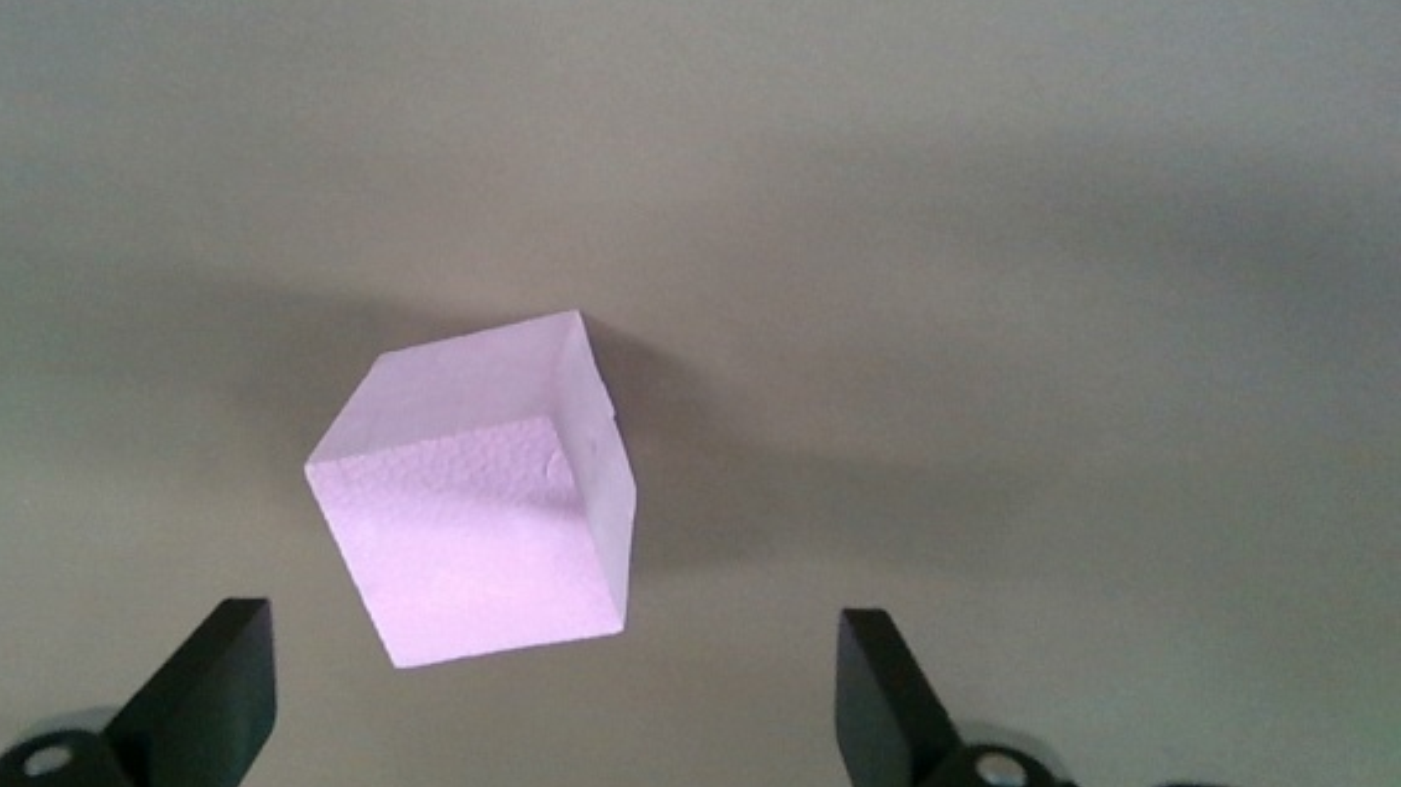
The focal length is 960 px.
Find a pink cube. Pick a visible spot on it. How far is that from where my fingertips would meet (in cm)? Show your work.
Where the fingertips would meet: pixel (556, 655), depth: about 16.4 cm
Pink cube: pixel (478, 493), depth: about 21.0 cm
Ahead = object depth - fingertip depth = 21.0 - 16.4 = 4.6 cm
Right of the fingertips: about -2.0 cm
Down from the fingertips: about -1.8 cm
Distance = sqrt(ahead^2 + right^2 + down^2) = sqrt(4.6^2 + (-2.0)^2 + (-1.8)^2) = 5.3 cm
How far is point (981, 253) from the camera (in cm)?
24.5
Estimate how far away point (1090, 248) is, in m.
0.243
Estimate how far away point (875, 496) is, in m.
0.277
